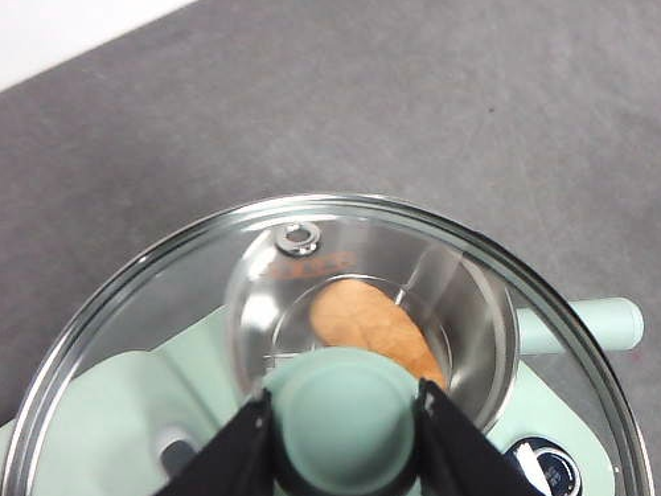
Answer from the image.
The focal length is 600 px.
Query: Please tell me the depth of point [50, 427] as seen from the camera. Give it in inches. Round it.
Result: Point [50, 427] sits about 6 inches away.
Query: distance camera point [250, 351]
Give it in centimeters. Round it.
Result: Somewhere near 18 centimeters.
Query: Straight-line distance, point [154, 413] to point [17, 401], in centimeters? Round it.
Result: Roughly 14 centimeters in a straight line.
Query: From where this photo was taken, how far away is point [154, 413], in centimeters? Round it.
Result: Point [154, 413] sits about 34 centimeters away.
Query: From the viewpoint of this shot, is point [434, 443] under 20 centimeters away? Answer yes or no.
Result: Yes
